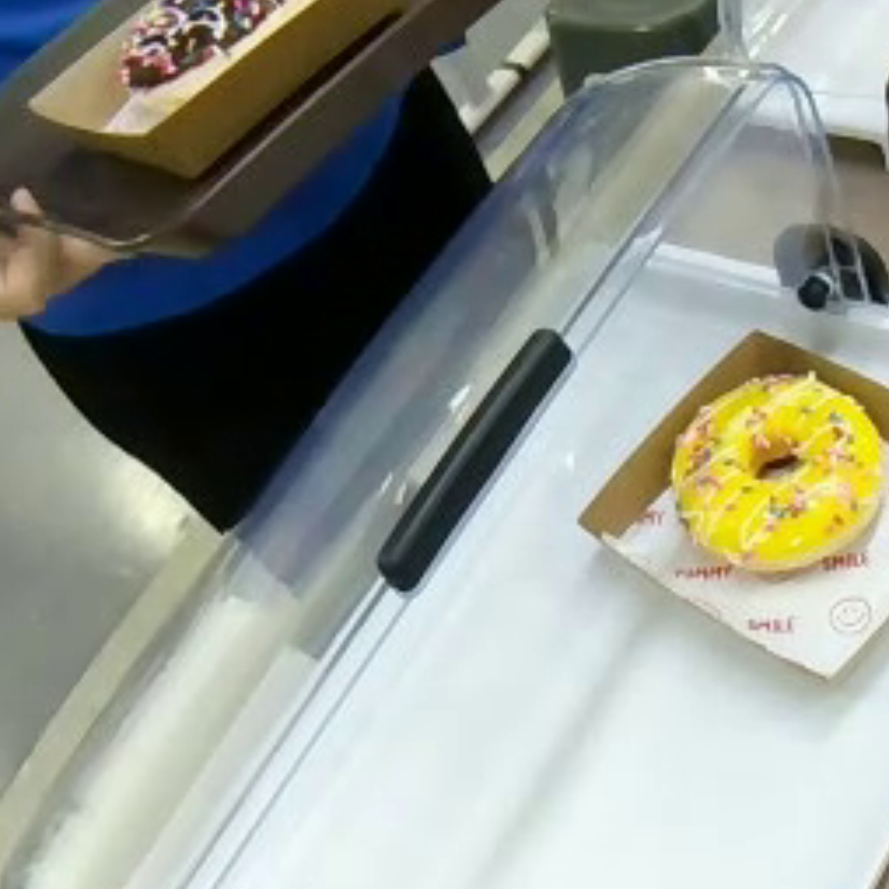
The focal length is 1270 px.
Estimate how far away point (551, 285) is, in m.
0.406
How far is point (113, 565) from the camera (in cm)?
200.5
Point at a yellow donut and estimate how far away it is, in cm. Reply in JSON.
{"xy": [782, 467], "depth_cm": 54.7}
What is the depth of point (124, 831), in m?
0.360
